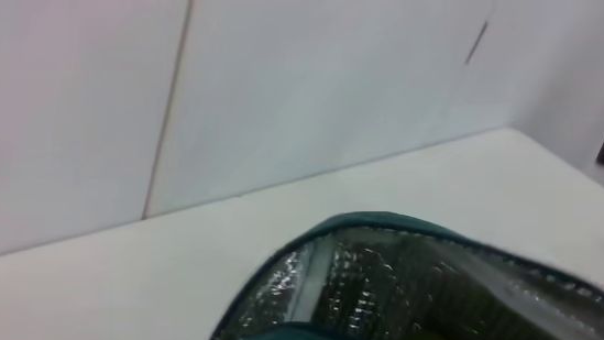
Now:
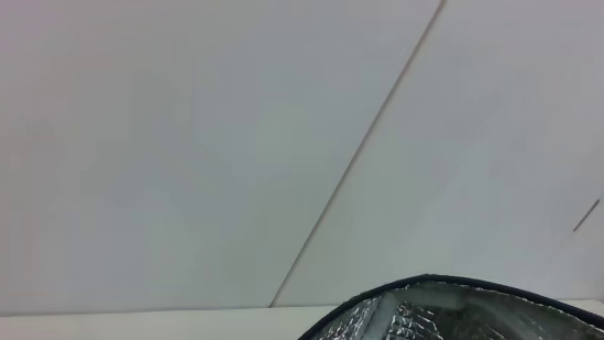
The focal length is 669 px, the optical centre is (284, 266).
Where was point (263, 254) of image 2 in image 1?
[116, 166]
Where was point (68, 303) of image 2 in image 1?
out of view
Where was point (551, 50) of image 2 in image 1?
out of view
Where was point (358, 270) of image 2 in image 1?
[235, 157]
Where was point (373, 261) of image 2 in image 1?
[250, 143]
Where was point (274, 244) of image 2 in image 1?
[125, 153]
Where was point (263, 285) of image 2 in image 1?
[129, 197]
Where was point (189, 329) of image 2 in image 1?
[50, 266]
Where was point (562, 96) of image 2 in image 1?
out of view
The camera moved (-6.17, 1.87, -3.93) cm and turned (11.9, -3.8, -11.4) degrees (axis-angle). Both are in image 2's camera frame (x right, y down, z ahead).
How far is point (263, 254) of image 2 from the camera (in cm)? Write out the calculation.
Same point in image 1: (116, 166)
Lens distortion: small
Without the rotation = (116, 166) rotated by (-11.9, 3.8, 11.4) degrees = (173, 279)
Parallax in x = 173 - 263 = -90 px
Pixels from centre = 173 - 284 = -111 px
Depth = (focal length * move right - pixels from centre * move ahead) / parallax = (669 * (-6.17) - (-111) * (-3.93)) / (-90) = (-4127.73 - 436.23) / (-90) = -4563.96 / (-90) = 50.7 cm
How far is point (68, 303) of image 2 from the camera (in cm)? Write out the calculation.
Same point in image 1: out of view, so can't triangulate
Depth by eye ~ 44.6 cm
